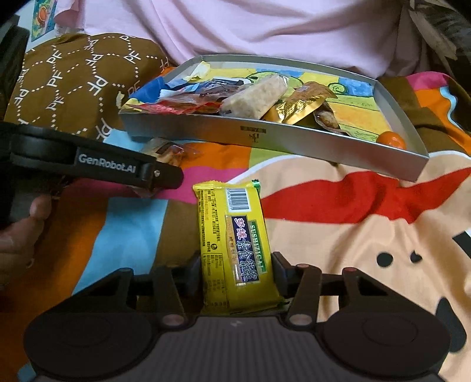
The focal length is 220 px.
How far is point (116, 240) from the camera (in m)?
0.160
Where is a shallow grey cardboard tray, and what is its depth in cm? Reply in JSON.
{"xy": [406, 164], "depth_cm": 16.1}
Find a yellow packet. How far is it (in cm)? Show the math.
Position in the image: (236, 260)
Opposite edges: (200, 249), (268, 243)
Size in the image = √((268 − 200)² + (249 − 243)²) = 68 px
Physical size ≈ 4.3 cm
Distance = focal length × physical size ÷ size in the image = 220 × 4.3 ÷ 68 = 13.9 cm
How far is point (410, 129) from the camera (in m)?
0.188
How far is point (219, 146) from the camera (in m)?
0.214
